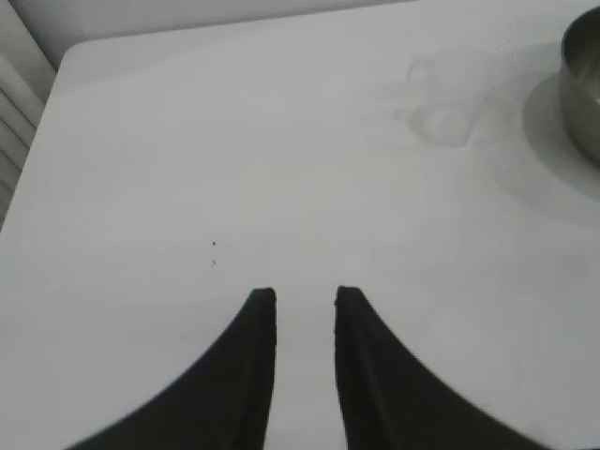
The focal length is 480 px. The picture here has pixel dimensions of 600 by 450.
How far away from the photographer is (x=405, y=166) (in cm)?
45.2

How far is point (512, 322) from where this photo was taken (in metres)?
0.36

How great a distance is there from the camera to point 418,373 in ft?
0.28

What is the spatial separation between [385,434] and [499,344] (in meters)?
0.32

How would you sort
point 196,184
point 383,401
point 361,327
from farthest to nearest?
point 196,184 → point 361,327 → point 383,401

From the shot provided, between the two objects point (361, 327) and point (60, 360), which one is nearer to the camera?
point (361, 327)

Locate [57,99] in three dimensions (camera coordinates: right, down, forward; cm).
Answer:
(-28.0, -12.8, 55.2)

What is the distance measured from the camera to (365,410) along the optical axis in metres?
0.08

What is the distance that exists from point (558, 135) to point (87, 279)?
44.3 centimetres

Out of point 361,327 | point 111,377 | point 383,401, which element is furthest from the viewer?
point 111,377

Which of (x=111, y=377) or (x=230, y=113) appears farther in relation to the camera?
(x=230, y=113)

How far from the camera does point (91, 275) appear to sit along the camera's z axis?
1.378 ft

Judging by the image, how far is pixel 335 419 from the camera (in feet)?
1.12

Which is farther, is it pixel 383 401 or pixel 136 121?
pixel 136 121

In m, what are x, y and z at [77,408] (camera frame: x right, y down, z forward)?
(-0.169, 0.145, 0.363)

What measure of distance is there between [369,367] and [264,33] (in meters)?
0.57

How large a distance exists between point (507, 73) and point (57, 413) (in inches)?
20.28

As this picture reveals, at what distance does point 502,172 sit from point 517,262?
0.09 metres

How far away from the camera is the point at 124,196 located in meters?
0.46

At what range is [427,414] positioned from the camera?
70mm

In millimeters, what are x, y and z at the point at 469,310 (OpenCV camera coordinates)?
(123, 74, 368)

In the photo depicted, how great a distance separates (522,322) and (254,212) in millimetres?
235

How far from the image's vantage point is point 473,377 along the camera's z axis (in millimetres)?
343
